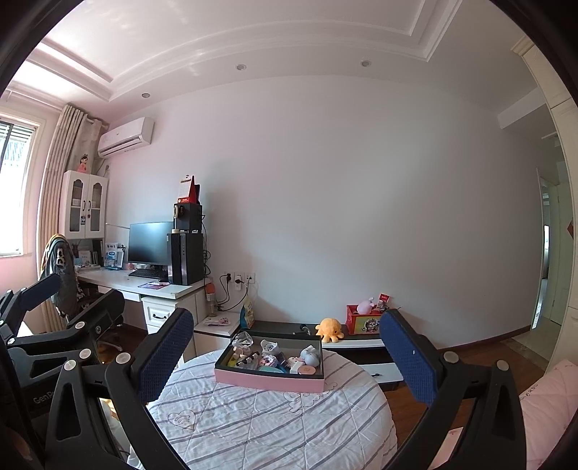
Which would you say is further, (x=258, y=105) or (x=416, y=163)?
(x=258, y=105)

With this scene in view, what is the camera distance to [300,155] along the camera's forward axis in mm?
1645

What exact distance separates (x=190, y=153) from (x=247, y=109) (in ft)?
2.110

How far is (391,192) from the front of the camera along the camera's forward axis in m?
1.576

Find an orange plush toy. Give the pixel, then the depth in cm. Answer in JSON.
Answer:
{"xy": [330, 329], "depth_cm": 136.3}

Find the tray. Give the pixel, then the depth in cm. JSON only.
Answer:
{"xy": [267, 379], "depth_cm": 47.2}

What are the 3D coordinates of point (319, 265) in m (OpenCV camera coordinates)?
(0.259, 0.133, 1.649)

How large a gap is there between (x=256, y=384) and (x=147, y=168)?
7.117 feet

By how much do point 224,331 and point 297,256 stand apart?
2.482 ft

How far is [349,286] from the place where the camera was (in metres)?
1.627

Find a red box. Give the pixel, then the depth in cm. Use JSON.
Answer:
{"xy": [363, 319], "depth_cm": 141.8}

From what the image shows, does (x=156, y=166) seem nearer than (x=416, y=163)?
No

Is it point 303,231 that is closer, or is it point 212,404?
point 212,404

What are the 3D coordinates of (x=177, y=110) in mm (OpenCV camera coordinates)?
(-1097, -1398, 1761)

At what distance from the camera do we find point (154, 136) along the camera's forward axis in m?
1.797

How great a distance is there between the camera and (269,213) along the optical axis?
66.12 inches

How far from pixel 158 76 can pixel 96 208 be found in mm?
1526

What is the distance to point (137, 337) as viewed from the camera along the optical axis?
1.787 m

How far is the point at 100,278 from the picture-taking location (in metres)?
1.380

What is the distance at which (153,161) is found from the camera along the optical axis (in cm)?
180.0
